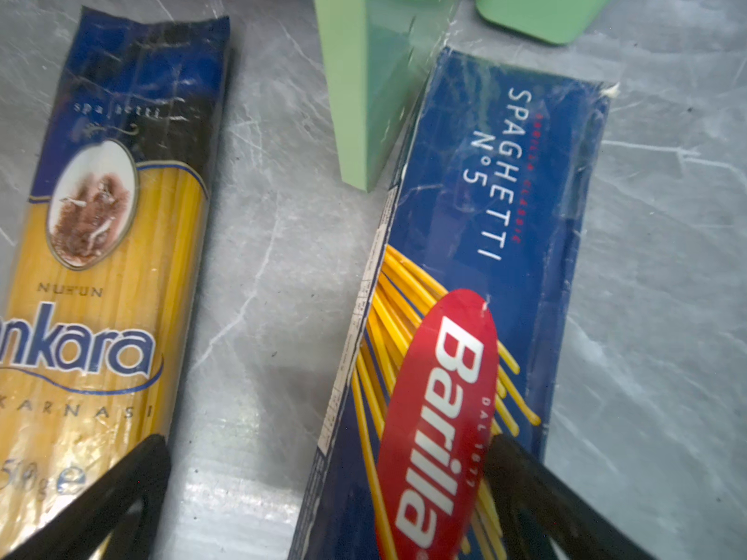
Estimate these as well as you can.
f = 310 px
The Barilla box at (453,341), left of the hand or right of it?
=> right
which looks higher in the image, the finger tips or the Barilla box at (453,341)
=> the Barilla box at (453,341)
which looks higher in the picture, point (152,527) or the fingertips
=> the fingertips
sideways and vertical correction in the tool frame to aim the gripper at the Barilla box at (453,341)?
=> right by 4.0 centimeters; up by 2.3 centimeters
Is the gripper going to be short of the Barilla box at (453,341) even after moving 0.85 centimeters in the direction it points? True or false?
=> true
